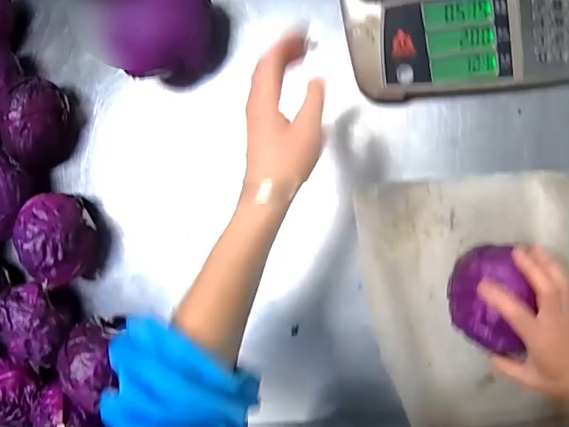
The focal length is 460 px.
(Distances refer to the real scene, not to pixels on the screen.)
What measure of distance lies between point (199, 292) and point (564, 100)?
0.437 metres

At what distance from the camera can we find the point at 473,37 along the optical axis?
42.0 cm

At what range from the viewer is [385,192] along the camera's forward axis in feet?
1.581

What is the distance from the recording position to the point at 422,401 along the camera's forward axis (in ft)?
1.558

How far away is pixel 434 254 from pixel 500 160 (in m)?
0.132

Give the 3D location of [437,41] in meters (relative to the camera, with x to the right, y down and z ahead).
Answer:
(0.146, -0.180, 0.426)

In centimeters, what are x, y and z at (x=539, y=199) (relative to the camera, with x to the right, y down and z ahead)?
(27.4, -2.0, 43.9)

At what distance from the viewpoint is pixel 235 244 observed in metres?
0.316

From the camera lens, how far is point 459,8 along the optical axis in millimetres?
405

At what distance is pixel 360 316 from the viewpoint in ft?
1.682

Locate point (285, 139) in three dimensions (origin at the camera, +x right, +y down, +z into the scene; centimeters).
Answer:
(0.0, -5.2, 31.9)

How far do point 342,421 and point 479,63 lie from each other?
44.6cm

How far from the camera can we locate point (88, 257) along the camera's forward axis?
561 mm

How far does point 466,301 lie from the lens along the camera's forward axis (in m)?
0.396

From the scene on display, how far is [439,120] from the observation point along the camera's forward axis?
477 millimetres

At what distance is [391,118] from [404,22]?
110 mm
